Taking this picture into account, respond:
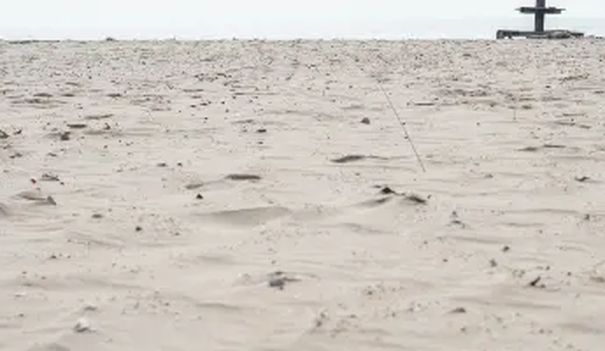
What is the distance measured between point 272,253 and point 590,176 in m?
1.78

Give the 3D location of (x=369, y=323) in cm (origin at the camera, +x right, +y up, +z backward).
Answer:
(18, -40, -203)

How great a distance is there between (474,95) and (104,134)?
10.4ft

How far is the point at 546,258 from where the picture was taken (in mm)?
2465

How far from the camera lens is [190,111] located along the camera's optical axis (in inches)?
222

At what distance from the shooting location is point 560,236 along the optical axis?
2694 mm

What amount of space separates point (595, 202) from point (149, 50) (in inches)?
396

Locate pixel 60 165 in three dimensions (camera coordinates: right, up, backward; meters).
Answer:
(-1.24, 0.05, -3.93)

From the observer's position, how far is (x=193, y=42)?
14213 mm

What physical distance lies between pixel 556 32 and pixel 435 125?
1342 centimetres

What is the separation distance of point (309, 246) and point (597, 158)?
2.02 metres

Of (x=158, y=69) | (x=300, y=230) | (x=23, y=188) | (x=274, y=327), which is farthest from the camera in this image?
(x=158, y=69)

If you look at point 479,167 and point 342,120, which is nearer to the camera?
point 479,167

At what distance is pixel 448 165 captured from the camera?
3.81 metres

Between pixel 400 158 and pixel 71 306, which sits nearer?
pixel 71 306

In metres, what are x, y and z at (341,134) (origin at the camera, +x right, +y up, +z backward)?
(0.24, 0.26, -4.69)

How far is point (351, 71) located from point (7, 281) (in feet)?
21.0

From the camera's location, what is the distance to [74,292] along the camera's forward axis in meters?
2.28

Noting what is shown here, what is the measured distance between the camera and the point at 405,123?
502 cm

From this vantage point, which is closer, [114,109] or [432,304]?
[432,304]

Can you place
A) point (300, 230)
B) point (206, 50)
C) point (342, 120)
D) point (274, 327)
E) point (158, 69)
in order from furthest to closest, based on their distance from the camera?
point (206, 50) → point (158, 69) → point (342, 120) → point (300, 230) → point (274, 327)

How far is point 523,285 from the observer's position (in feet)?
7.35

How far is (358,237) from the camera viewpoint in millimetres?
2725
